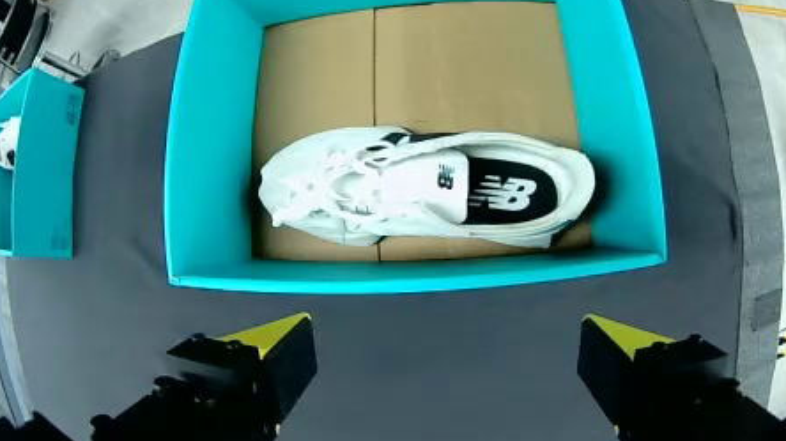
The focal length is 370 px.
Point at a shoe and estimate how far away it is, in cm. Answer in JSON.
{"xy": [344, 185], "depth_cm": 28.2}
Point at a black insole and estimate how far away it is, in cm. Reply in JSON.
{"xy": [510, 192], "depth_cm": 31.3}
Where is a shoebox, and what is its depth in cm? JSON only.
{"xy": [482, 20], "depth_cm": 38.3}
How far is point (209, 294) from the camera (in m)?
0.36
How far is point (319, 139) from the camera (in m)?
0.33
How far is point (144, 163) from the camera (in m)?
0.38
